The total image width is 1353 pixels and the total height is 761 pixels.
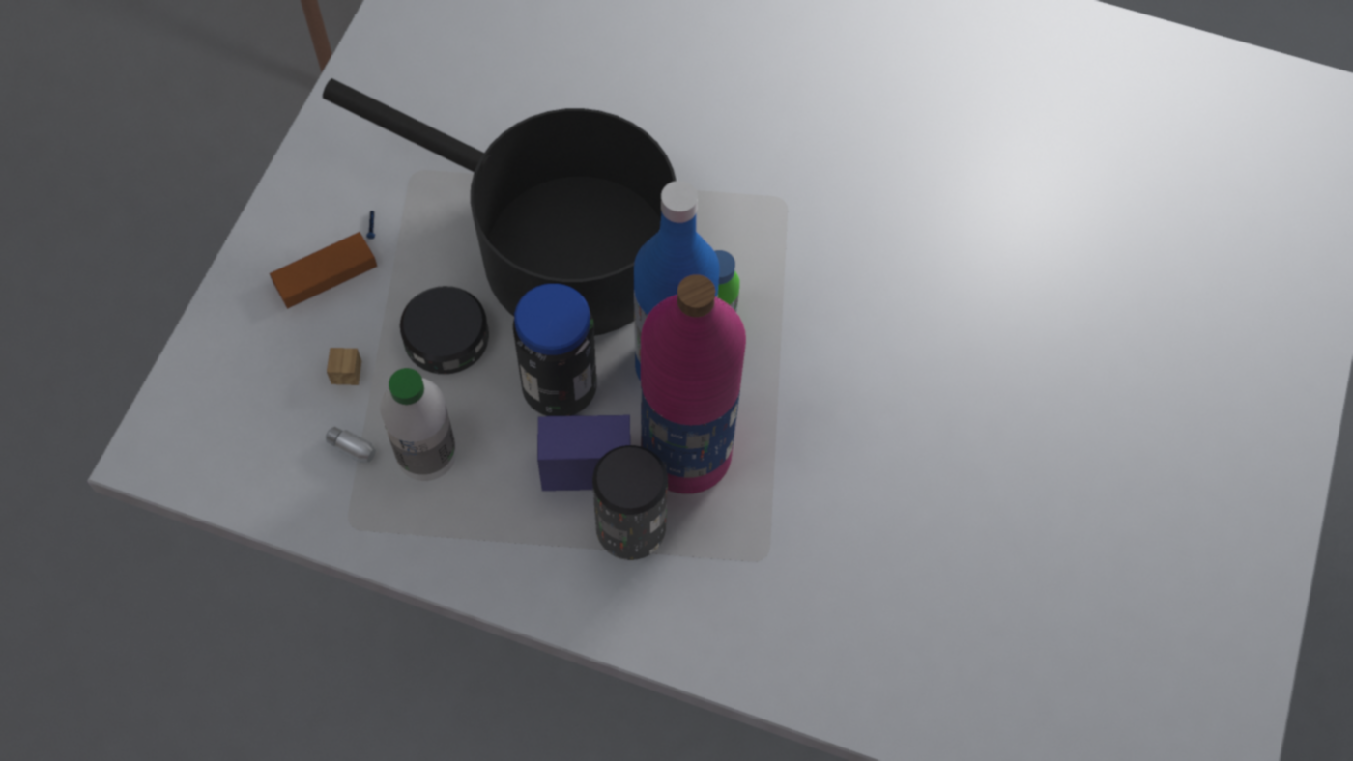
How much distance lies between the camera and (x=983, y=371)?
1.566 metres

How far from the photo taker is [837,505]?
1.498m

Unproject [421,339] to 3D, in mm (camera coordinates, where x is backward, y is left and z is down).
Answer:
(-1529, 248, -40)

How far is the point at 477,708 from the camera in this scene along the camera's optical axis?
2.335 m

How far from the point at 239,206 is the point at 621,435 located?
4.932 ft

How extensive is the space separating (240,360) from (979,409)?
0.731 metres

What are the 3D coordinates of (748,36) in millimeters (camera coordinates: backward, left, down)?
(-1749, -80, -383)

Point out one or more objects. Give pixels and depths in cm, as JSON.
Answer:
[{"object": "box", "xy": [576, 448], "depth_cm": 143.7}, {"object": "jar", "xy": [556, 350], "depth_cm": 140.8}]

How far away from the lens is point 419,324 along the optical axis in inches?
60.51

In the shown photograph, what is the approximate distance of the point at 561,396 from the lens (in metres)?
1.485

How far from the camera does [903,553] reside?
147.7cm

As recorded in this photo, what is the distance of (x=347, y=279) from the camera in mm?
1595

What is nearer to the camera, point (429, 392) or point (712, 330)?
point (712, 330)

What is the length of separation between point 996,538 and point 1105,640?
135 mm

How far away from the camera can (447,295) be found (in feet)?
5.091

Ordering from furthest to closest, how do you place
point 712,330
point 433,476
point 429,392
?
1. point 433,476
2. point 429,392
3. point 712,330

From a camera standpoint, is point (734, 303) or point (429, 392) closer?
point (429, 392)

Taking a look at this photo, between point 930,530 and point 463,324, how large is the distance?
19.37 inches
